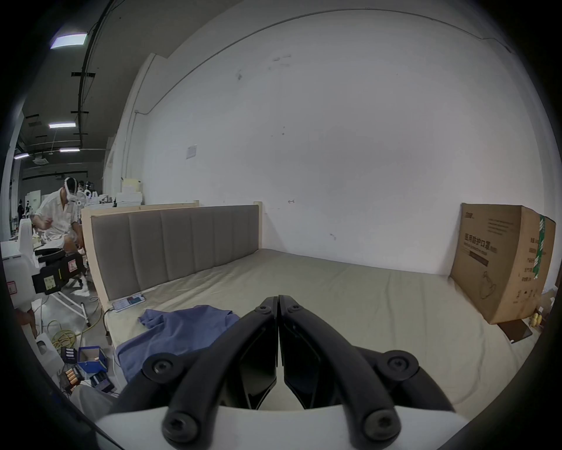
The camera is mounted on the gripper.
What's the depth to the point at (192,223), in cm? 78.6 centimeters
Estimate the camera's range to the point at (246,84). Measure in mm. 1306 millimeters
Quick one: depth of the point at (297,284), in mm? 773 millimeters
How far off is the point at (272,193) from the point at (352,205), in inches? 24.5 inches
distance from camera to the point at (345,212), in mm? 1067 millimeters
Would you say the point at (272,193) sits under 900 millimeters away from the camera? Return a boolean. false
